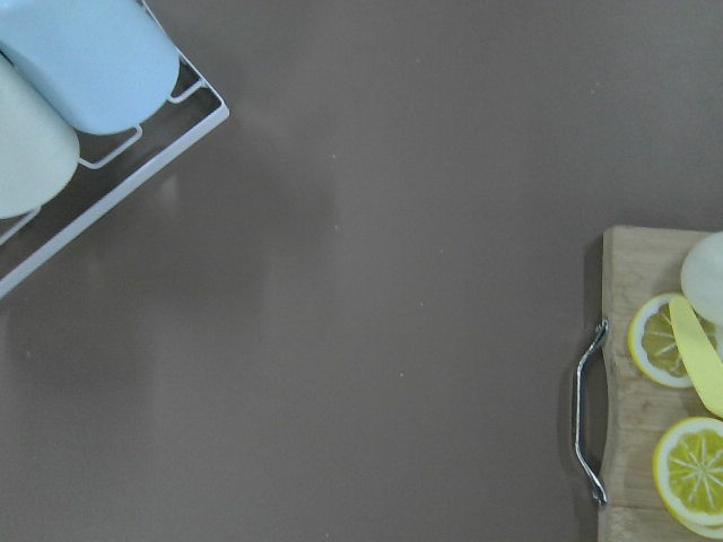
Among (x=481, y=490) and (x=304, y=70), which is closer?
(x=481, y=490)

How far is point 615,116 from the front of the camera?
37.3cm

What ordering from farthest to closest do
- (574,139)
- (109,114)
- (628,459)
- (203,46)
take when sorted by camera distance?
(203,46), (574,139), (628,459), (109,114)

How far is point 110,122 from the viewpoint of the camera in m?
0.29

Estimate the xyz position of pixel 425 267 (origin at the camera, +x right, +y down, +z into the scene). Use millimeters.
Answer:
(43, -5, 361)

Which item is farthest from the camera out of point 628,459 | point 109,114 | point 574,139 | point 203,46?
point 203,46

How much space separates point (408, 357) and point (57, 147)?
0.24 meters

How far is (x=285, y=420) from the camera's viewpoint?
13.67 inches

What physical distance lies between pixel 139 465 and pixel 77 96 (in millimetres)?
231

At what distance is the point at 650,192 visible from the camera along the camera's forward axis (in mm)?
362

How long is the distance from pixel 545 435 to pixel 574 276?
10.7cm

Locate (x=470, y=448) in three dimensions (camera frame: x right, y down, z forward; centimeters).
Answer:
(7.0, 11.3, 33.9)

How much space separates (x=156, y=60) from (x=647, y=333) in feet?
1.08

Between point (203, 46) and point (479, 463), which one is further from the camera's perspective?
point (203, 46)

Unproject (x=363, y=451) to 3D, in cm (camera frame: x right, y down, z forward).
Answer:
(0.1, 11.5, 34.2)

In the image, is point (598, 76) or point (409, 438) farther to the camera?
point (598, 76)

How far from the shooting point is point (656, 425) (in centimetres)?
31.7

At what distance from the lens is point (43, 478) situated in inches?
13.70

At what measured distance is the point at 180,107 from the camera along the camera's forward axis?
389mm

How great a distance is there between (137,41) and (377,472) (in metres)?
0.29

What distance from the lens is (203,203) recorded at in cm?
37.7

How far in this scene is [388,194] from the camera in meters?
0.37

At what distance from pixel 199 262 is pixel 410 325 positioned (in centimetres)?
15.4
